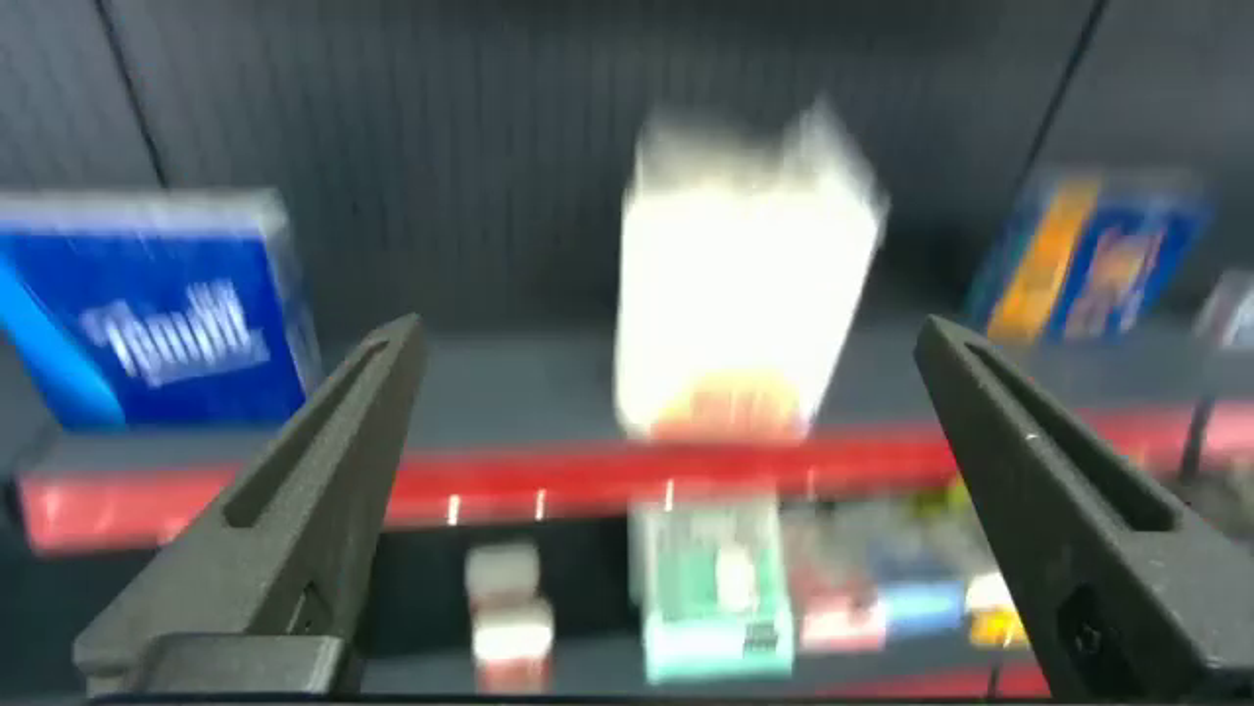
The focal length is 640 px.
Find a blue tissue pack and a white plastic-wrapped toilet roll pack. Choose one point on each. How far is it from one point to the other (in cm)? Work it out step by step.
Blue tissue pack: pixel (153, 312), depth ≈ 37.8 cm
White plastic-wrapped toilet roll pack: pixel (751, 214), depth ≈ 36.3 cm
Difference in the image plane ≈ 35.5 cm
Depth difference = 37.8 - 36.3 = 1.5 cm
Total distance = √(difference in the image plane² + depth difference²) = √(35.5² + 1.5²) = 35.5 cm
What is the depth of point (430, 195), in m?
0.62
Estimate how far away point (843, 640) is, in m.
0.76
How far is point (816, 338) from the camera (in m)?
0.42
